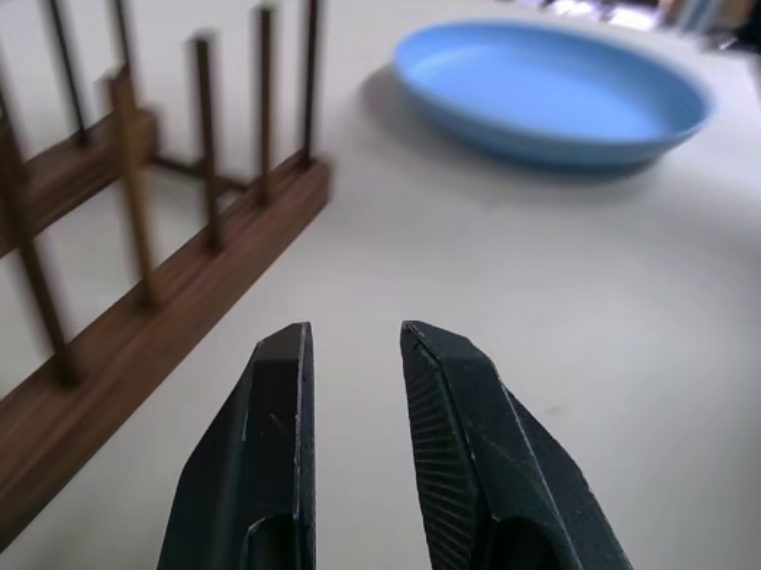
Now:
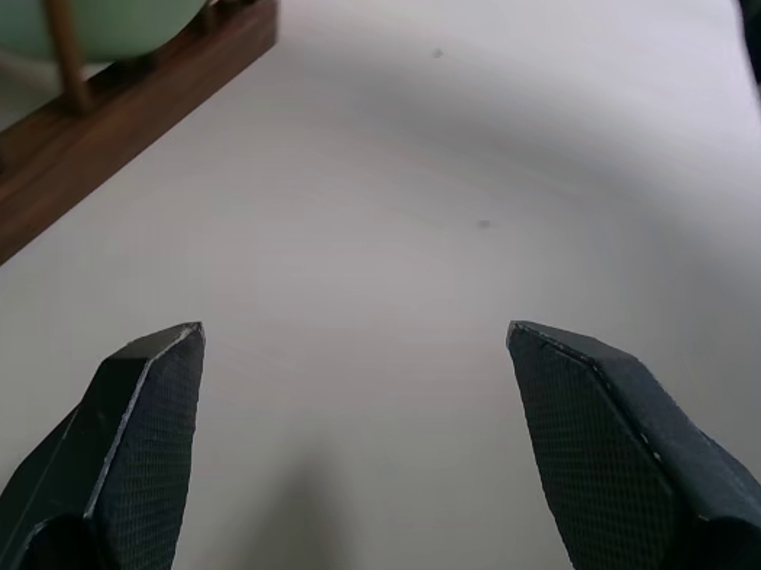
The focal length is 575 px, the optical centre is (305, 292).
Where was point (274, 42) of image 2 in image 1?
[327, 202]
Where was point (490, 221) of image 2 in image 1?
[561, 400]
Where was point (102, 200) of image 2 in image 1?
[173, 391]
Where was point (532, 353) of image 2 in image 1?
on the gripper
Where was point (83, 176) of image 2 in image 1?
[156, 369]
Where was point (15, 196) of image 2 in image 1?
[96, 407]
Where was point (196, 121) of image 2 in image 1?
[258, 292]
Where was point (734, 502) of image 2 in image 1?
on the gripper
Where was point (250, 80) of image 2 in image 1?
[307, 243]
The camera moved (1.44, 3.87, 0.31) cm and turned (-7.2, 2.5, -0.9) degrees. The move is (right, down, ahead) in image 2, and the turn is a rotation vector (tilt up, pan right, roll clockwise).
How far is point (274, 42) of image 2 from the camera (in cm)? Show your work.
In image 1: (327, 202)
Lens distortion: small
Corrected for the turn = (327, 202) rotated by (7.2, -2.5, 0.9) degrees = (304, 126)
Parallax in y = 126 - 42 = 84 px
Pixels from centre = 126 - 292 = -166 px
Depth = (focal length · move down - pixels from centre · move ahead) / parallax = (575 · 3.87 - (-166) · 0.31) / 84 = (2225.25 - (-51.46)) / 84 = 2276.71 / 84 = 27.1 cm
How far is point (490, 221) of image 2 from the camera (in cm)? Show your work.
In image 1: (561, 400)
Lens distortion: small
Corrected for the turn = (561, 400) rotated by (7.2, -2.5, 0.9) degrees = (527, 329)
Parallax in y = 329 - 221 = 108 px
Pixels from centre = 329 - 292 = 37 px
Depth = (focal length · move down - pixels from centre · move ahead) / parallax = (575 · 3.87 - 37 · 0.31) / 108 = (2225.25 - 11.47) / 108 = 2213.78 / 108 = 20.5 cm
